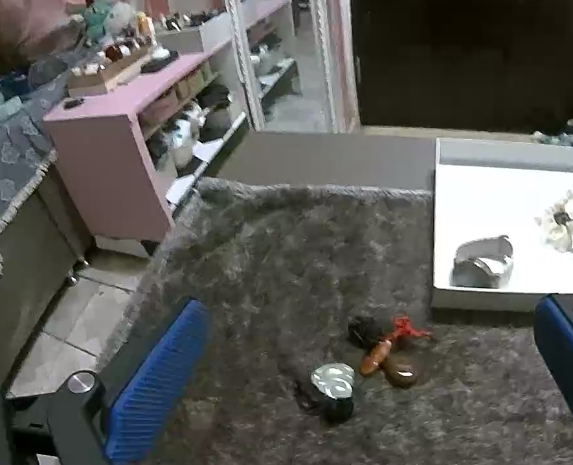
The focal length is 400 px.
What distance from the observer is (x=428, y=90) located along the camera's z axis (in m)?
1.791

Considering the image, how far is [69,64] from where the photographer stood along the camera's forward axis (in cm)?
157.3

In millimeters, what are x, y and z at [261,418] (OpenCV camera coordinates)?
(-26, 151, 303)

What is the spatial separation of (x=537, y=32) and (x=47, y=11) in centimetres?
264.1

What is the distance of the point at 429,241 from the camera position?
40.2cm

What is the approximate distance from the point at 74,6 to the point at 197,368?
2228 mm

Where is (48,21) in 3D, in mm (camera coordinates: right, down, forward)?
(-1496, -1154, 1826)

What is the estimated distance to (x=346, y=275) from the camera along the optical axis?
15.42 inches

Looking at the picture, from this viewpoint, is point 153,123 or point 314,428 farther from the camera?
point 153,123

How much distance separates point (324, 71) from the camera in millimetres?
1551

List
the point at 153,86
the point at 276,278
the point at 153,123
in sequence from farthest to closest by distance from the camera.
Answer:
the point at 153,123
the point at 153,86
the point at 276,278

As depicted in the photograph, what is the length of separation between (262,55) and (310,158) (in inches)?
66.43

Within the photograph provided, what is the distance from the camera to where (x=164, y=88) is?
1.213 meters

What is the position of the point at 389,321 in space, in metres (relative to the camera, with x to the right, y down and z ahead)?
(0.090, 0.082, 0.345)

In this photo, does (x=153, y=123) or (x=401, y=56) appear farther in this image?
(x=401, y=56)

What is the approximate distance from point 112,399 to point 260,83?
208.5cm

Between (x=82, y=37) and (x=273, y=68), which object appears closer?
(x=82, y=37)

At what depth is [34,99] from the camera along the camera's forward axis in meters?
1.218

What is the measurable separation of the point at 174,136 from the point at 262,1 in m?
1.066

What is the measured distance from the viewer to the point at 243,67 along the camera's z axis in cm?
164.4

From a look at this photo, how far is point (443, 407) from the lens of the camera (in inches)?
10.95

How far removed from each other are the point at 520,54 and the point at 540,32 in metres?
0.151

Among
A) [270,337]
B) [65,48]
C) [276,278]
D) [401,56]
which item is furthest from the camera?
[65,48]
